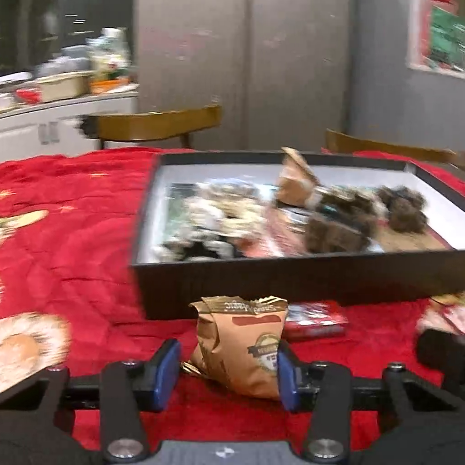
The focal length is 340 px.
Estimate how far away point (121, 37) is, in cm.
150.6
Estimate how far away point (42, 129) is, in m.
1.47
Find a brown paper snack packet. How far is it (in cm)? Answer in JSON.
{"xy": [242, 346], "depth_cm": 13.5}
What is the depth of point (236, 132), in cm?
137.5
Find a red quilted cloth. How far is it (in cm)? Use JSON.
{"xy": [81, 254], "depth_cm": 26.2}
